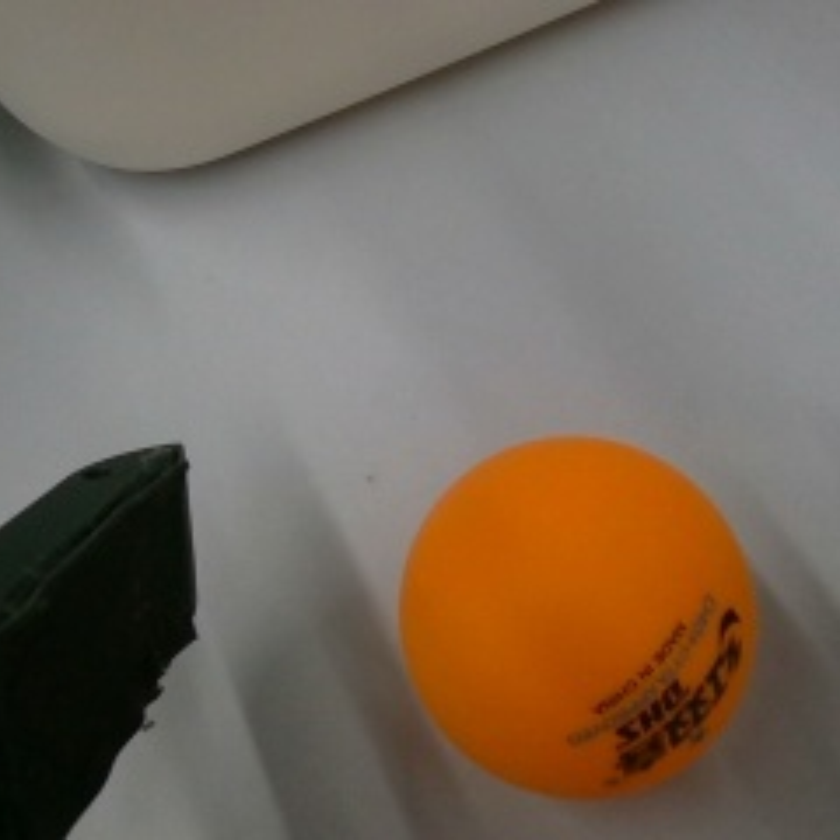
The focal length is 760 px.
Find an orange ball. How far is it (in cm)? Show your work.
Pixel: (579, 617)
Edges: (577, 439), (577, 796)
Span in pixels = 796 - 439 = 357 px
Physical span ≈ 3.6 cm
Depth = focal length · physical span / span in pixels = 760 · 3.6 / 357 = 7.7 cm
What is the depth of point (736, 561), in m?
0.079
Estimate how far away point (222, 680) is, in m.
0.107
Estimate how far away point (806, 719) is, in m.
0.101
